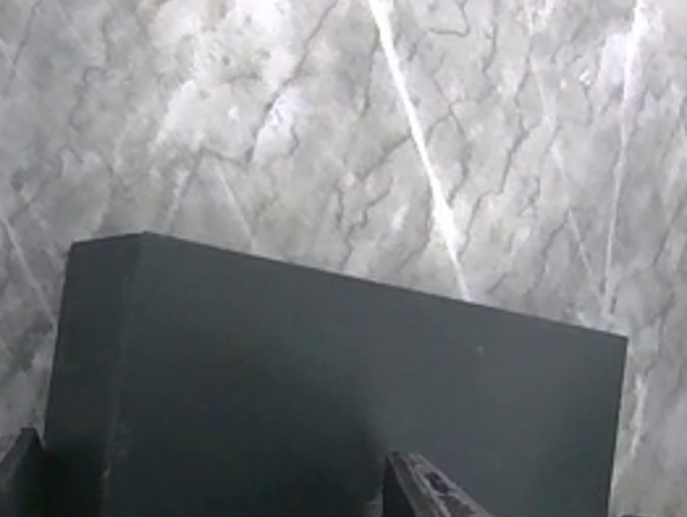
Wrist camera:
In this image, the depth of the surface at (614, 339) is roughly 18.9 cm.
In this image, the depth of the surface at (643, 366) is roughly 23.3 cm.
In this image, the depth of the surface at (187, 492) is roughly 13.5 cm.
